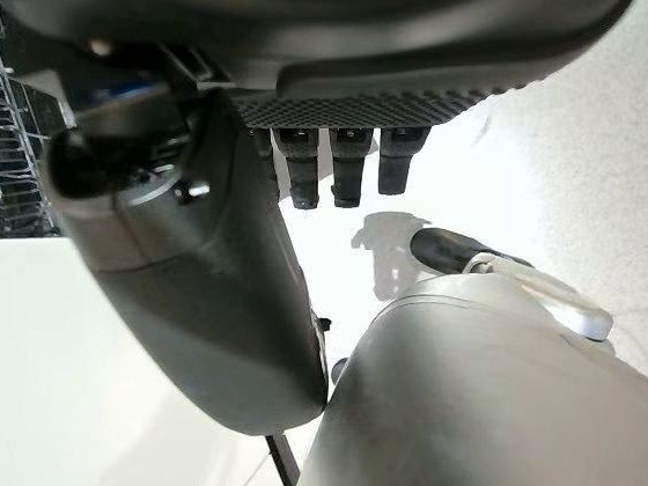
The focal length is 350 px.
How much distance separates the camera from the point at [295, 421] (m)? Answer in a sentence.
The camera sees the point at [295, 421] at a depth of 0.080 metres.

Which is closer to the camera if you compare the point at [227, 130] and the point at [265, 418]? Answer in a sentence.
Comparing the point at [227, 130] and the point at [265, 418], the smaller distance from the camera belongs to the point at [227, 130].

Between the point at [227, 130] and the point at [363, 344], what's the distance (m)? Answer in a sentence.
The real-world distance between the point at [227, 130] and the point at [363, 344] is approximately 0.084 metres.

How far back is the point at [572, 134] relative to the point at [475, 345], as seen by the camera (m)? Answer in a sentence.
Seen from the camera, the point at [572, 134] lies further off than the point at [475, 345] by about 0.487 metres.

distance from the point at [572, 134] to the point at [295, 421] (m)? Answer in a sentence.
The segment joining the point at [572, 134] and the point at [295, 421] has a length of 0.680 metres.

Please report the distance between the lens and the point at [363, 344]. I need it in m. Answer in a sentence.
The camera is separated from the point at [363, 344] by 0.115 metres.

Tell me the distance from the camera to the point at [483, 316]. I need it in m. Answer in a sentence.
The distance from the camera to the point at [483, 316] is 0.118 metres.

